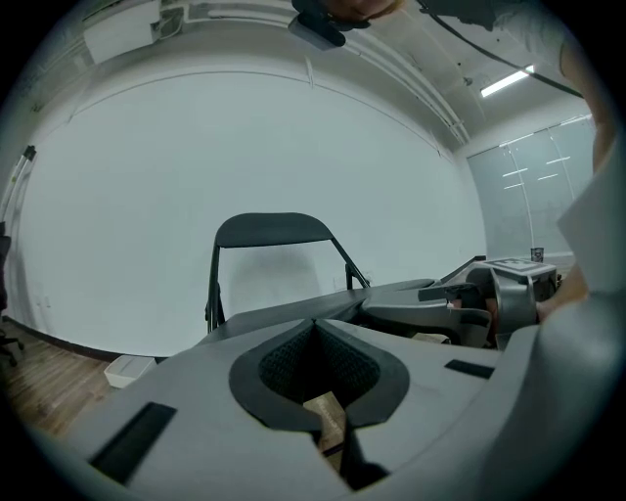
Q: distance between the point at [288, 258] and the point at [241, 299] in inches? 12.4
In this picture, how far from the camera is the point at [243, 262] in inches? 26.9
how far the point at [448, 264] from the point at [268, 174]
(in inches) 90.5
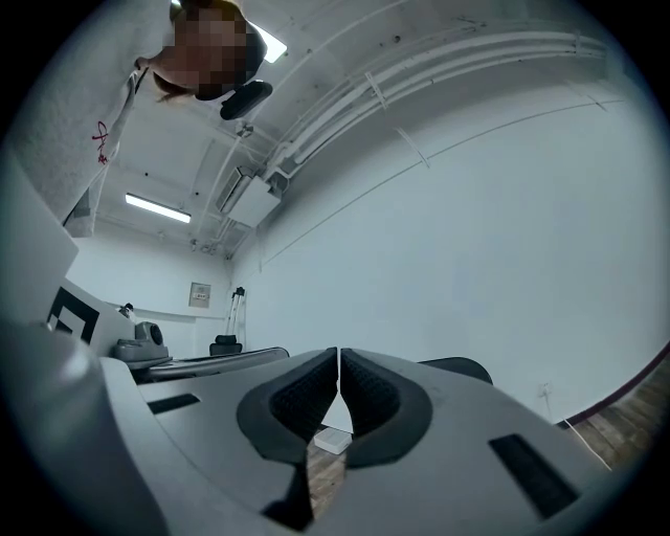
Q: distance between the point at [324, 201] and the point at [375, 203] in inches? 25.4
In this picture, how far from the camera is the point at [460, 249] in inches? 31.4
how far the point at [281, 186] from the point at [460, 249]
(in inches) 90.8
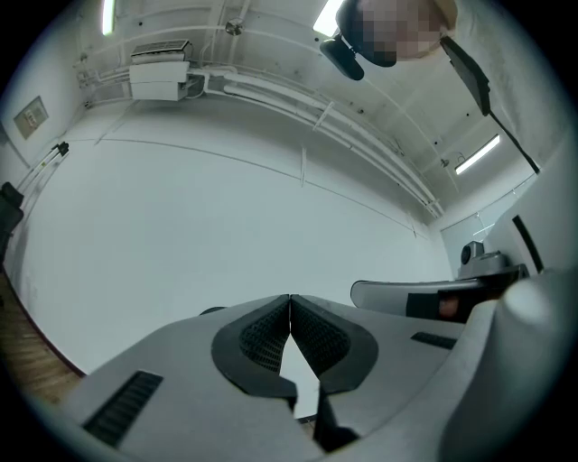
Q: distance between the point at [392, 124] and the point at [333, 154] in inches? 55.0
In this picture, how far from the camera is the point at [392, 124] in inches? 65.0
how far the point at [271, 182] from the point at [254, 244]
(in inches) 21.9
